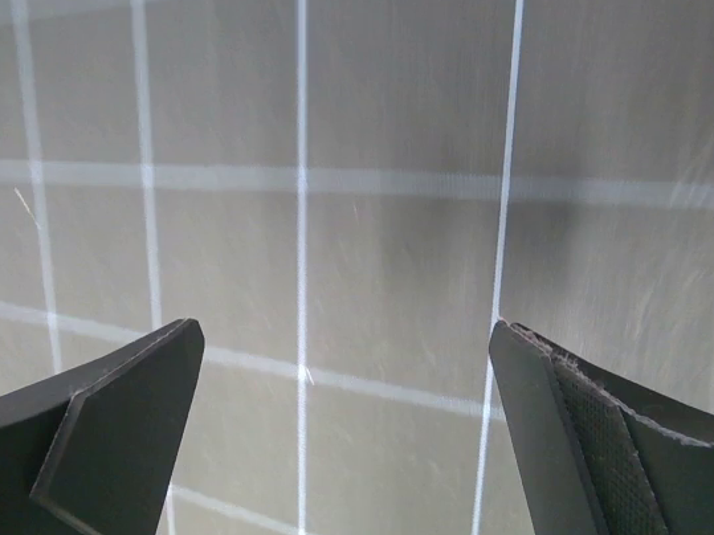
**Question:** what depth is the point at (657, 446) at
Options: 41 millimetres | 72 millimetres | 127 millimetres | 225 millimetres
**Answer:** 72 millimetres

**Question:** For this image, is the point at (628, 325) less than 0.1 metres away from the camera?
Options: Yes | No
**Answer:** No

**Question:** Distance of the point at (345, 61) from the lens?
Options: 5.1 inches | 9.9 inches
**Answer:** 9.9 inches

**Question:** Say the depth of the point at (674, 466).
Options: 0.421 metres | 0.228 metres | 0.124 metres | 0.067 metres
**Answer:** 0.067 metres

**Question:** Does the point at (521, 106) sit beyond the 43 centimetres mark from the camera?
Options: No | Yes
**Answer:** No

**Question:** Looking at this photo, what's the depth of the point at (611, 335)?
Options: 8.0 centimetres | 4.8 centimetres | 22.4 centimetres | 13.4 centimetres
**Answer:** 22.4 centimetres

